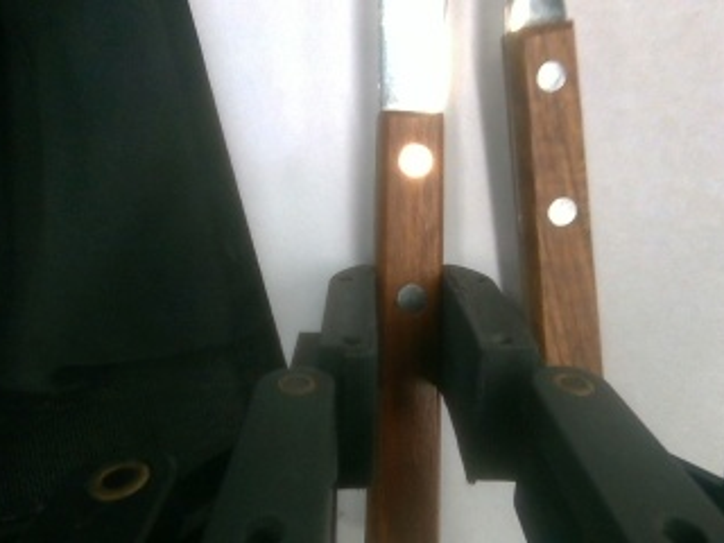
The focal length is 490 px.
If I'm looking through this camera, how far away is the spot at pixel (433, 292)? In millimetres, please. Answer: 89mm
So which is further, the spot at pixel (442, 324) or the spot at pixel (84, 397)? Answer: the spot at pixel (84, 397)
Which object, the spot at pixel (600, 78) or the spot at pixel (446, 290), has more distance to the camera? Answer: the spot at pixel (600, 78)
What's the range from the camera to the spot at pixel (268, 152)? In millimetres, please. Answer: 110mm
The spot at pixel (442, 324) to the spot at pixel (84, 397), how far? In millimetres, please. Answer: 136mm
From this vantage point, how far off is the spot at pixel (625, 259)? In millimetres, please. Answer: 118mm
